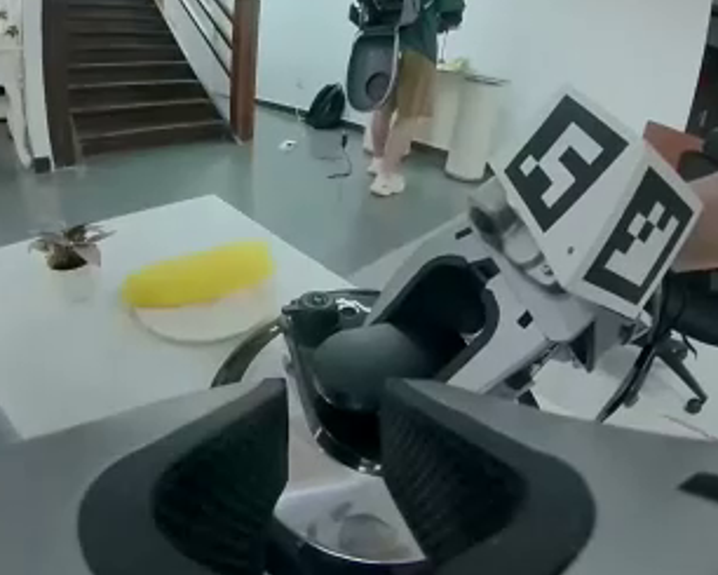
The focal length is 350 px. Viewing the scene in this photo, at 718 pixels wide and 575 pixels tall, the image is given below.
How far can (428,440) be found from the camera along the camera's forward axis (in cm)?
9.6

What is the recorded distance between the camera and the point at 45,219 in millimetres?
1316

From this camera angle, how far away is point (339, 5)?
272.5 centimetres

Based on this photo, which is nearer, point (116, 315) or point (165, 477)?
point (165, 477)

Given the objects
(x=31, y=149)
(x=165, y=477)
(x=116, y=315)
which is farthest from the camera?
(x=31, y=149)

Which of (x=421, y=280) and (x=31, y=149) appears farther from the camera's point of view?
(x=31, y=149)

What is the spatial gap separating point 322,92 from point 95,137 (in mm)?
2271

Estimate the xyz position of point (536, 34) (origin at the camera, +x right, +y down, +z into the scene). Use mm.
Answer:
(1318, -1731, 1990)

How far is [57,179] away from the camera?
1599 millimetres

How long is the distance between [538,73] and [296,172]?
1.890 m

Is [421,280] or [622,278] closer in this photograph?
[622,278]

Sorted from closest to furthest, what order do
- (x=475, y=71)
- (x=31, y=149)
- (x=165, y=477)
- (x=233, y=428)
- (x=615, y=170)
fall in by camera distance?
1. (x=165, y=477)
2. (x=233, y=428)
3. (x=615, y=170)
4. (x=31, y=149)
5. (x=475, y=71)

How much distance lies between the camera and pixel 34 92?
1.329 metres

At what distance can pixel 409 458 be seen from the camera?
0.107 metres

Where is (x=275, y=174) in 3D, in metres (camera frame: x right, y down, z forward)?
(-0.535, -0.713, 2.155)

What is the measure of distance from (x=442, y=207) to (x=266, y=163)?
1229 millimetres

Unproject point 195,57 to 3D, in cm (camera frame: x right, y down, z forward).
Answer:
(-157.3, -215.7, 272.1)

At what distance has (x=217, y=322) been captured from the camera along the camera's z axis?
1.103ft

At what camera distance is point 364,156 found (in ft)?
8.849

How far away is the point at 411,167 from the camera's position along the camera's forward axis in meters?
2.678

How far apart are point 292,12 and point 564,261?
4.201 metres

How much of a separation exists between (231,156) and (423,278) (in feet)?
7.998

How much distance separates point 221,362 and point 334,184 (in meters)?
2.000
